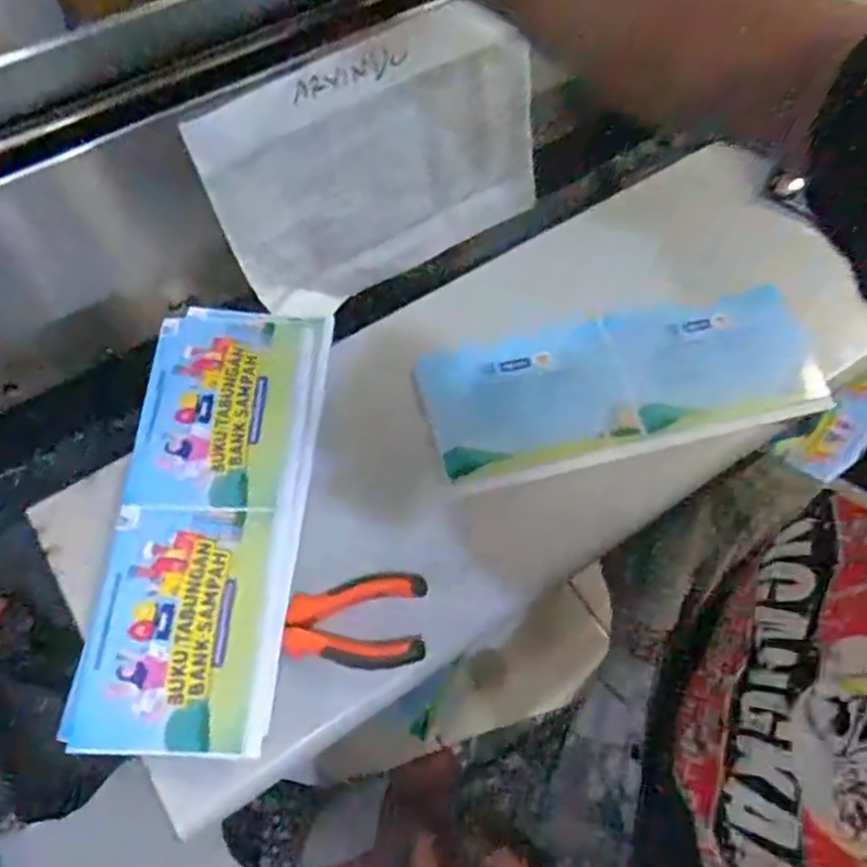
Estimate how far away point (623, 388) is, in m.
0.547
